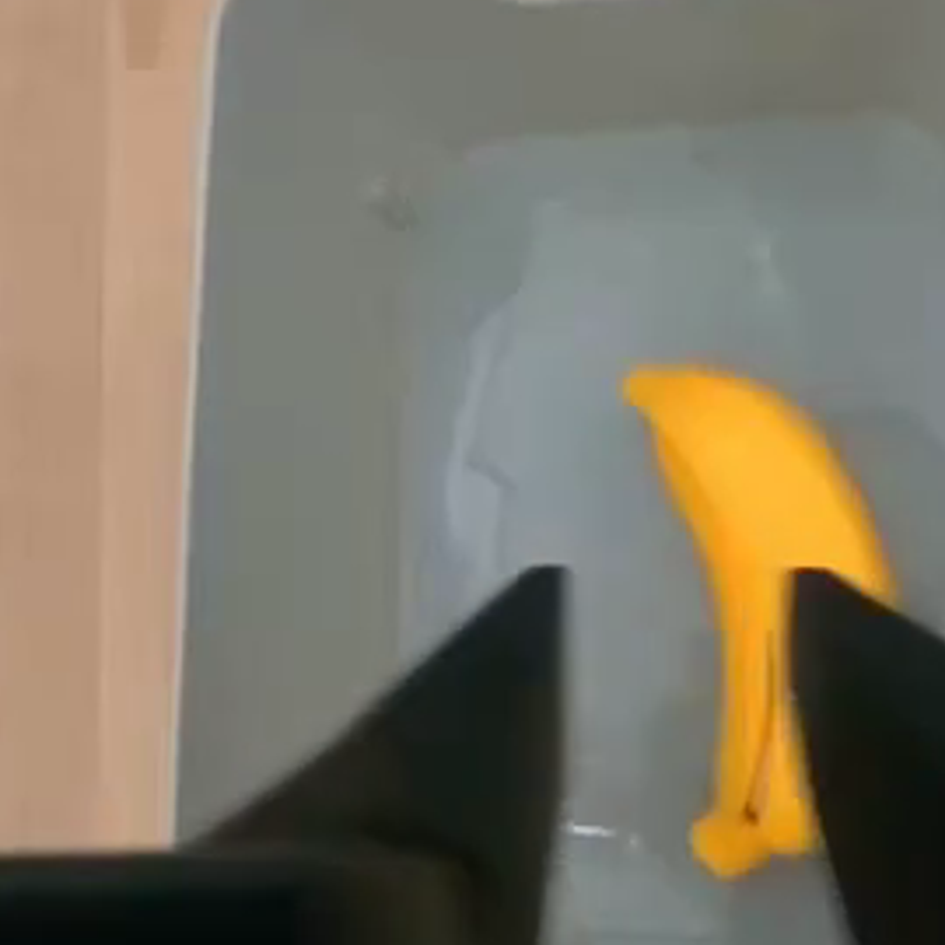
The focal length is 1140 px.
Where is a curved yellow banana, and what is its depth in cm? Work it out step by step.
Location: (764, 491)
Edge pixels: (741, 378), (811, 849)
Apparent size = √((811 - 741)² + (849 - 378)²) = 476 px
True size ≈ 8.4 cm
Distance from the camera = focal length × true size / apparent size = 1140 × 8.4 / 476 = 20.1 cm
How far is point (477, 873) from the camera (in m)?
0.06
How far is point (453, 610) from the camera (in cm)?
23.9
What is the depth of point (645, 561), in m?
0.23
